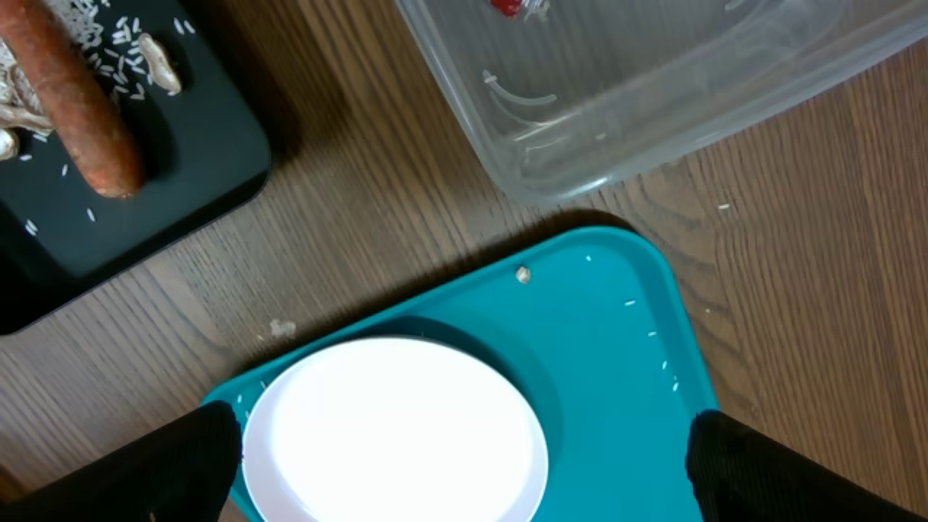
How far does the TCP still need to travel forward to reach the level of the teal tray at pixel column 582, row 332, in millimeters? 166 mm
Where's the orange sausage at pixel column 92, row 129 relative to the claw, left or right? left
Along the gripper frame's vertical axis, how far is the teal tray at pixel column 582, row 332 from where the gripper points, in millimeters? down by 90 mm
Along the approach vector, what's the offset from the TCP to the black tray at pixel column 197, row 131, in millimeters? 173 mm
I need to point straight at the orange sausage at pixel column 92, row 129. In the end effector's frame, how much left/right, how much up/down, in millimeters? left by 173 mm, up by 33 mm
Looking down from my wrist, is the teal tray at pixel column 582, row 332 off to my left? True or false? false
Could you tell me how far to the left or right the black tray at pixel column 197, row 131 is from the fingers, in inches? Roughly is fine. left by 5 in
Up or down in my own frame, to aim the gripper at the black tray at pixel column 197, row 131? up
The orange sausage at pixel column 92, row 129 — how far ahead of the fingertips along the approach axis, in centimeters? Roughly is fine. 15 cm
